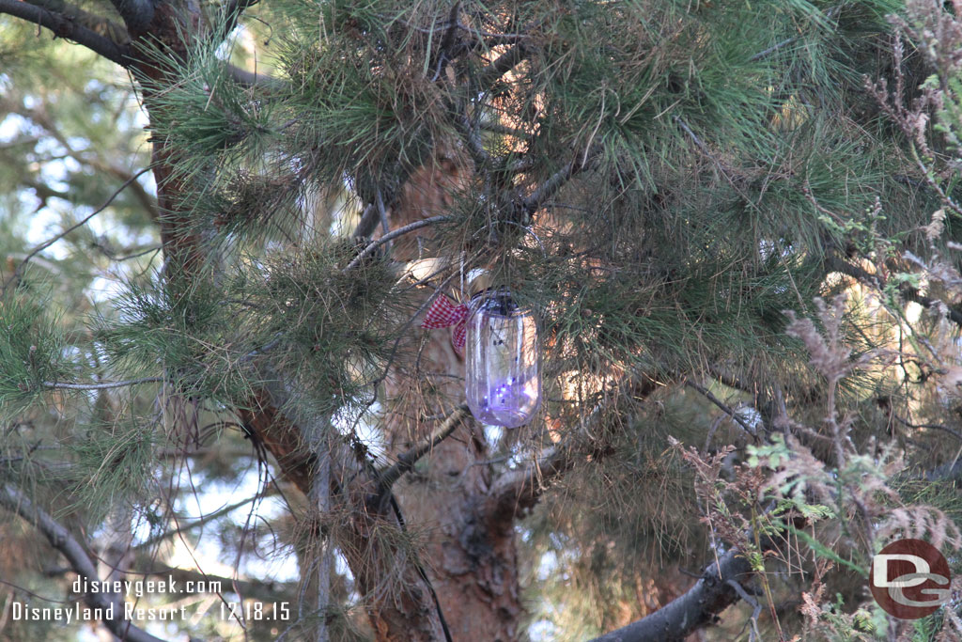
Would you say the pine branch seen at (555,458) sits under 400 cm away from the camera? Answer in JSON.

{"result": true}

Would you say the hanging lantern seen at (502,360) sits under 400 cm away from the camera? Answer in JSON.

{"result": true}

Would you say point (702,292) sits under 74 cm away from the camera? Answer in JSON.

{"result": false}

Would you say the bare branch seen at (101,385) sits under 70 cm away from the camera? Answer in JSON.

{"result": false}

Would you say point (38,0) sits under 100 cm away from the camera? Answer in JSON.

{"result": false}

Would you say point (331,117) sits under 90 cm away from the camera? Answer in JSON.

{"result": false}

